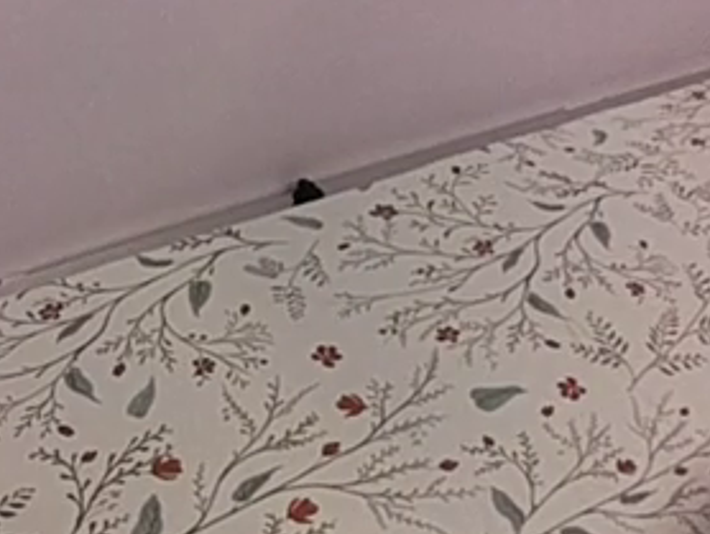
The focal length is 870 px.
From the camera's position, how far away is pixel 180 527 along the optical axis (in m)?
0.407

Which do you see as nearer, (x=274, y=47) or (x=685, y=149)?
(x=274, y=47)

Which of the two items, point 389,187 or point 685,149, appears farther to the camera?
point 685,149

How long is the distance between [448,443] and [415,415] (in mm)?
25

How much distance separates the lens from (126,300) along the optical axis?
530 mm

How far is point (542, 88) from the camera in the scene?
2.418 ft

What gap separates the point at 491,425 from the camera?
46.6cm

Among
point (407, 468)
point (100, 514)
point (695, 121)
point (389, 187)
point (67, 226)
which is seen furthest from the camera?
point (695, 121)

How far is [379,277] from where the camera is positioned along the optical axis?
0.556 m

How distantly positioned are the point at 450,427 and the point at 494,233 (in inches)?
7.00

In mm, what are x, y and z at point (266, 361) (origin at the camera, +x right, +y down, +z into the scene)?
(-50, 54, 497)

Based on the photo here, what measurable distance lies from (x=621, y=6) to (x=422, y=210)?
0.296 metres

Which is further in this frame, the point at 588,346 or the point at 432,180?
the point at 432,180

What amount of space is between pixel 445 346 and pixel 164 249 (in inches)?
7.80

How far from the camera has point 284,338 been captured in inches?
20.13

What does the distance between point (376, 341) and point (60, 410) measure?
0.613 feet

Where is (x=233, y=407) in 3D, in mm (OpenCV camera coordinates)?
(-66, 77, 469)

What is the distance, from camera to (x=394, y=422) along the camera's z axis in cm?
46.4

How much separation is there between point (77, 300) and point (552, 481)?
1.001 ft

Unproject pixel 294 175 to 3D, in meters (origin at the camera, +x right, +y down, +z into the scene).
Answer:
(-0.045, -0.069, 0.647)

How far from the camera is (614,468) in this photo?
444mm

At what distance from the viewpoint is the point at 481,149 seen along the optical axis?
67.8 centimetres

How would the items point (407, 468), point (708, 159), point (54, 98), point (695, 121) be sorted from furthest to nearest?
1. point (695, 121)
2. point (708, 159)
3. point (54, 98)
4. point (407, 468)
